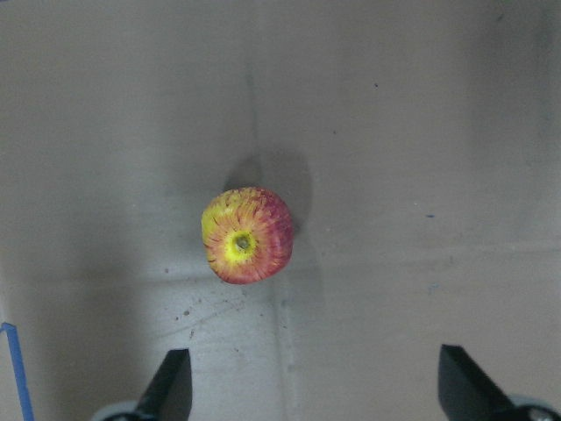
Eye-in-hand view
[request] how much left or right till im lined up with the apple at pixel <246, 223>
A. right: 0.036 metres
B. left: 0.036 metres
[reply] B
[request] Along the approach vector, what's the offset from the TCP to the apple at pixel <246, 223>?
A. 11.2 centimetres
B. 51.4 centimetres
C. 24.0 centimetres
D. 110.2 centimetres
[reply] A
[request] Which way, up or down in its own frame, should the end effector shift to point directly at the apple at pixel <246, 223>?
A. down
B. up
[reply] B
